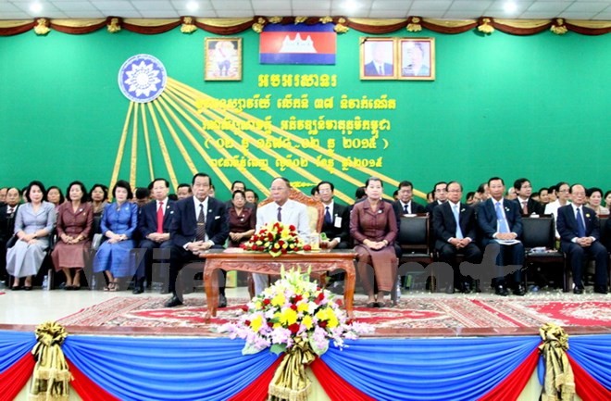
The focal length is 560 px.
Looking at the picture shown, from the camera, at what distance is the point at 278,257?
4152 millimetres

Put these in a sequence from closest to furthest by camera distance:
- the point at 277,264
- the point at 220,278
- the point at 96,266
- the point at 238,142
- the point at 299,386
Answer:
the point at 299,386 → the point at 277,264 → the point at 220,278 → the point at 96,266 → the point at 238,142

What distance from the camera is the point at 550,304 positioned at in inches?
204

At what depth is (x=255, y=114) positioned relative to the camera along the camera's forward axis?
7.99 metres

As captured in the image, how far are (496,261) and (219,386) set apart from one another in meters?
4.11

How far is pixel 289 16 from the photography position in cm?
789

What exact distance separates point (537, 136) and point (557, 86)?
0.78 m

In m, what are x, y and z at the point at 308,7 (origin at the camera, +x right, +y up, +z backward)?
(0.04, 2.61, -7.59)

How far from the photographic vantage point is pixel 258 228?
492 cm

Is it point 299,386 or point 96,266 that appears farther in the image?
point 96,266

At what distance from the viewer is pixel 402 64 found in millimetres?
7945

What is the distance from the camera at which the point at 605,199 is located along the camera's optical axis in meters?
7.71

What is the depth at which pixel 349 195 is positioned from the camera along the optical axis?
26.1ft

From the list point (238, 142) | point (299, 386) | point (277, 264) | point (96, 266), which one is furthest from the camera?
point (238, 142)

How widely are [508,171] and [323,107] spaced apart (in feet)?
9.14

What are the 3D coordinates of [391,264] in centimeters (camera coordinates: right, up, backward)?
(80, -60, -525)

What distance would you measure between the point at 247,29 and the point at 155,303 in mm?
4396

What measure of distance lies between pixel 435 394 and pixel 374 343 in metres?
0.40

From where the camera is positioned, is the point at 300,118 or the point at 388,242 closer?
the point at 388,242

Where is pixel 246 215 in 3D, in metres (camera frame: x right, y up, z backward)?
(-0.67, -0.17, -6.39)

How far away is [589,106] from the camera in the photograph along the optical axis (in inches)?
314

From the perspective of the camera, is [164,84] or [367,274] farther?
[164,84]

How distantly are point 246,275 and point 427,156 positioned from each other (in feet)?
10.1
